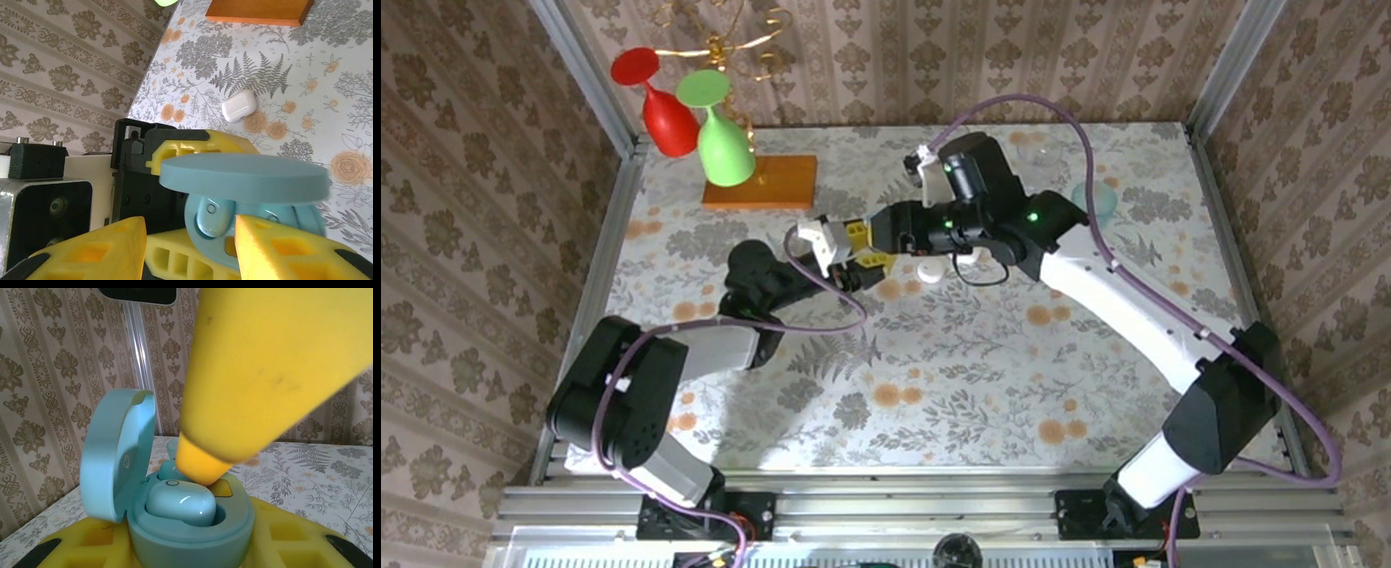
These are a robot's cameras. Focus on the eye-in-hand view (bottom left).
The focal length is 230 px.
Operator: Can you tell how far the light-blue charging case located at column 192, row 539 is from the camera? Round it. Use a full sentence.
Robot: The light-blue charging case located at column 192, row 539 has a depth from the camera of 0.05 meters.
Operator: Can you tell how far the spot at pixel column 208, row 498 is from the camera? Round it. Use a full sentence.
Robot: The spot at pixel column 208, row 498 appears at a camera distance of 0.06 meters.
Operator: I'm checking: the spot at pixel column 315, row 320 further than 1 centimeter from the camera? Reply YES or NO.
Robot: YES
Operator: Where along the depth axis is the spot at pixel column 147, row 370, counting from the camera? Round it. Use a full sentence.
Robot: Along the camera's viewing axis, the spot at pixel column 147, row 370 is 0.81 meters out.
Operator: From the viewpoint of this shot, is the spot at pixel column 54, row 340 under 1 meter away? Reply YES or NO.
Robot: YES
